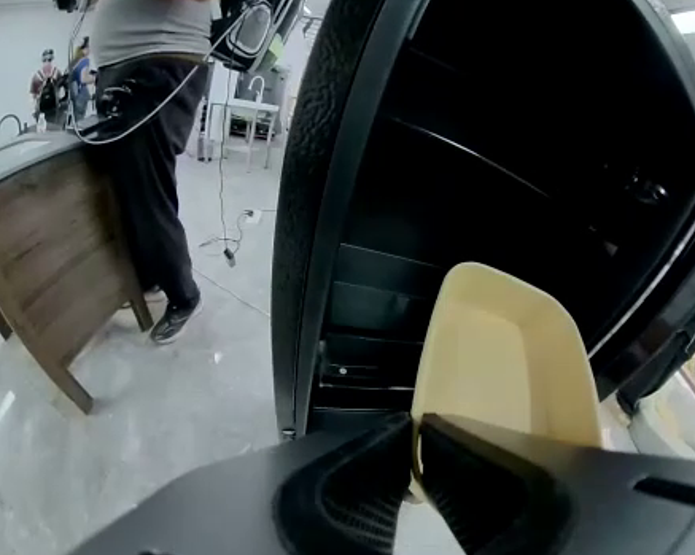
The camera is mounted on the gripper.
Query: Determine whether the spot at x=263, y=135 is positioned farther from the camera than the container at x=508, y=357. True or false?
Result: true
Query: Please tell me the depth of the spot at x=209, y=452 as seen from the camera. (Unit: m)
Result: 0.637 meters
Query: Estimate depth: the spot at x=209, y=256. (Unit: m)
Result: 1.434 meters
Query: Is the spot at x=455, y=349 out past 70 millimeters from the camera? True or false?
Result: true
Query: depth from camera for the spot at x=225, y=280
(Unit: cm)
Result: 130.0 centimeters
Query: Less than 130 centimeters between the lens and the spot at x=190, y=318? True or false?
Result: true
